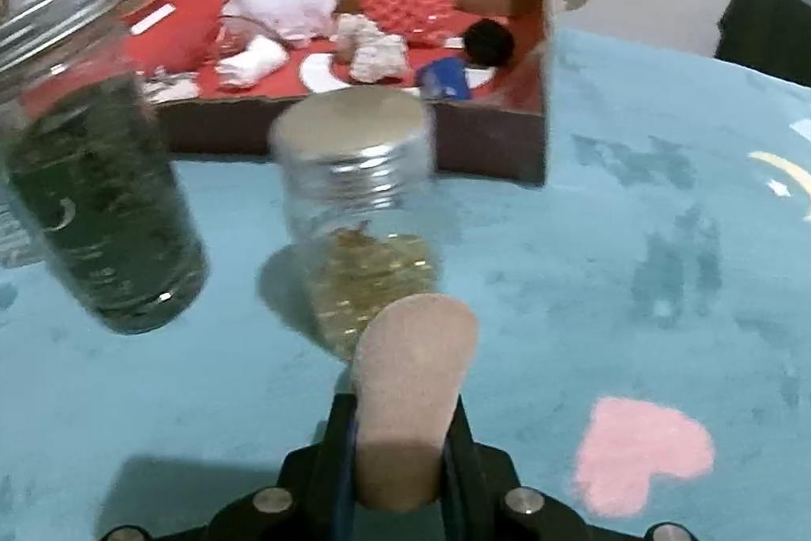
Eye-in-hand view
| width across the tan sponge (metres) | 0.026 |
